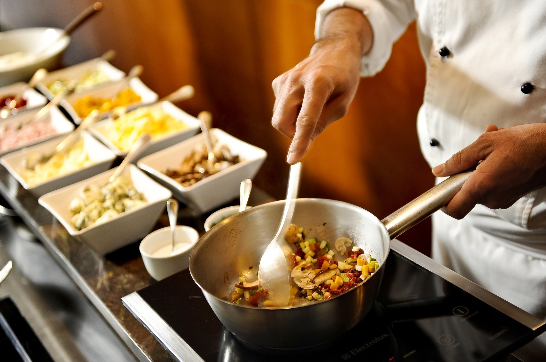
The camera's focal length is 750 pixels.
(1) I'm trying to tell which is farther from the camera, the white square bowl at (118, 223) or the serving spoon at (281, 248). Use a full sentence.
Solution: Between the serving spoon at (281, 248) and the white square bowl at (118, 223), the one that lies farther from the camera is the white square bowl.
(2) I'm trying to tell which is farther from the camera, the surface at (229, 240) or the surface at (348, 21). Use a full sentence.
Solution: Between the surface at (348, 21) and the surface at (229, 240), the one that lies farther from the camera is the surface at (348, 21).
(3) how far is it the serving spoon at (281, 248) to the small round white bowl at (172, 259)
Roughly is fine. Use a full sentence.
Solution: The straight-line distance between the serving spoon at (281, 248) and the small round white bowl at (172, 259) is 184 mm.
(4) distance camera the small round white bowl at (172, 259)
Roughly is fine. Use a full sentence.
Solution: The depth of the small round white bowl at (172, 259) is 961 mm.
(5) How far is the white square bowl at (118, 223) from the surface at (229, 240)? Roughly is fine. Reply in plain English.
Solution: Straight-line distance, the white square bowl at (118, 223) to the surface at (229, 240): 249 mm.
